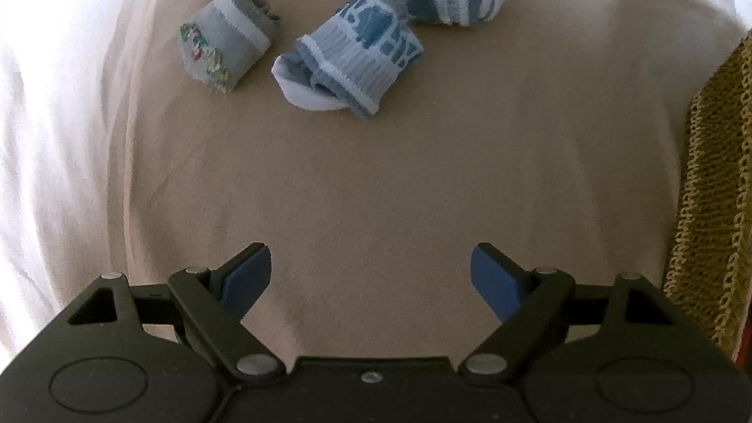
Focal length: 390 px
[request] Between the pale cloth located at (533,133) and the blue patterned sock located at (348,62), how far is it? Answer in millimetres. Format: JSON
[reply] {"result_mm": 112}
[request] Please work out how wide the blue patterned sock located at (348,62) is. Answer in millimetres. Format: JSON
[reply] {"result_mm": 52}
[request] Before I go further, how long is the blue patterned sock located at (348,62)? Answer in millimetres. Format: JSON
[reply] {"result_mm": 72}
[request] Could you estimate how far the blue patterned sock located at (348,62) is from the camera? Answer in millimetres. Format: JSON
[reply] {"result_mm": 192}
